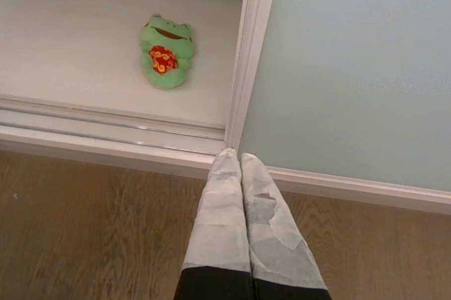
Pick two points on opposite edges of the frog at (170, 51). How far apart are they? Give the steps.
Real span: about 12.1 cm
Endpoints: (141, 51), (194, 51)
Apparent span = 194 - 141 = 53 px
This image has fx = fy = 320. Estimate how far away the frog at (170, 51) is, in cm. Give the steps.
Depth = focal length * real span / apparent span = 320 * 12.1 / 53 = 73.1 cm
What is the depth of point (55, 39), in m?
0.80
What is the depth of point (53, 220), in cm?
69.9
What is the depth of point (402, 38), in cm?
36.6
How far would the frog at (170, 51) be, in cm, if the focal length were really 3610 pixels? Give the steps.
Depth = focal length * real span / apparent span = 3610 * 12.1 / 53 = 824.2 cm
